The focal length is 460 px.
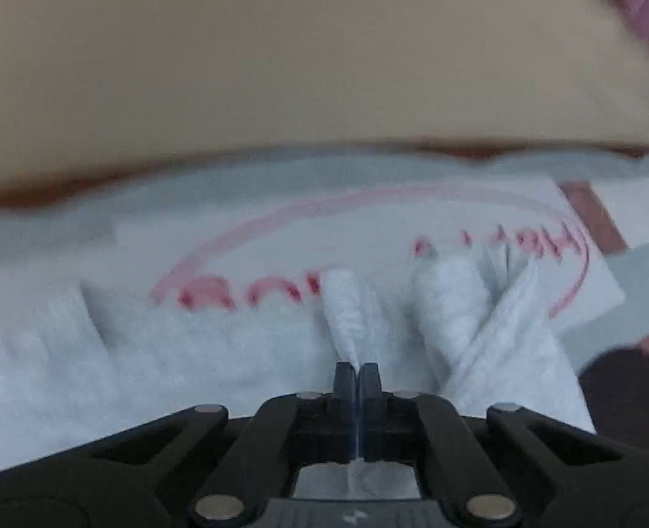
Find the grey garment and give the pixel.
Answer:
[346,308]

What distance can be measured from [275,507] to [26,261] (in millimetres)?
153

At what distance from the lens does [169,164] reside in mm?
208

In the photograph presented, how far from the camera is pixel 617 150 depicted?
385mm

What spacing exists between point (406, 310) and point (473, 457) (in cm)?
12.4

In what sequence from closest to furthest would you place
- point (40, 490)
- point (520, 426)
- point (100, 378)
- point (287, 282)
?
point (40, 490), point (520, 426), point (100, 378), point (287, 282)

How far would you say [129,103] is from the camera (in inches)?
7.44

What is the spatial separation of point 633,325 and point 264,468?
0.273m

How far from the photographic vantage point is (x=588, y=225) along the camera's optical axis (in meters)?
0.290

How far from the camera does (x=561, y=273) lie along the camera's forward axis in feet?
0.824

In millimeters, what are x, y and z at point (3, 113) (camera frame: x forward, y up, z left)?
(156, 65, 139)

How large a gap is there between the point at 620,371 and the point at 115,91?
299mm

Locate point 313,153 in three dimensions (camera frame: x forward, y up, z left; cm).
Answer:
(23.9, 5.8, 0.6)

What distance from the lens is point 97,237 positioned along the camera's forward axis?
0.173 metres

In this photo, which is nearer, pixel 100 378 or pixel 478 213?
pixel 100 378

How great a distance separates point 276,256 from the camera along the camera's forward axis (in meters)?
0.195

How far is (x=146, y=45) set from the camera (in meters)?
0.169

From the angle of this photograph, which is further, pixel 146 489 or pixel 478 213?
pixel 478 213
